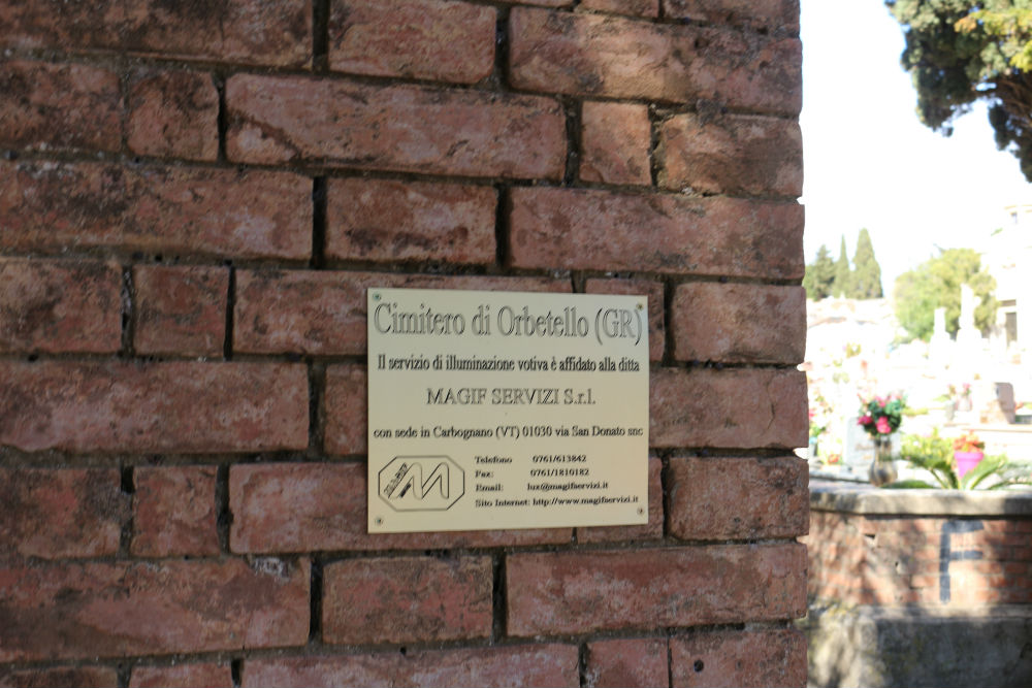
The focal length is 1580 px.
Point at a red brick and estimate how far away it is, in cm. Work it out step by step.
Pixel: (334, 515)
Edges: (229, 499), (567, 543)
Span in pixels = √((567 - 229)² + (543 - 499)²) = 341 px
Real span ≈ 24.9 cm
Distance from the camera = focal length × real span / span in pixels = 1580 × 24.9 / 341 = 115.4 cm
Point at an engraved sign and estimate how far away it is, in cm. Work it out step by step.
Pixel: (507, 411)
Edges: (368, 408), (647, 411)
Span in pixels = √((647 - 368)² + (411 - 408)²) = 279 px
Real span ≈ 20.7 cm
Distance from the camera = focal length × real span / span in pixels = 1580 × 20.7 / 279 = 117.2 cm
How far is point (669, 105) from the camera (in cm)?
118.2
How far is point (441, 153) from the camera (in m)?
1.164
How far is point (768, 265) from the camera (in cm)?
118.5
